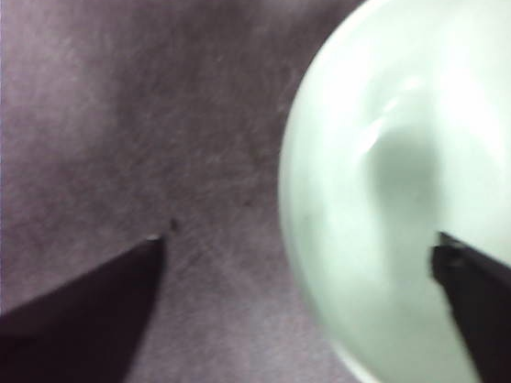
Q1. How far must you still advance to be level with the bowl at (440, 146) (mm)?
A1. 60

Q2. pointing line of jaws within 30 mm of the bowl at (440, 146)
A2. no

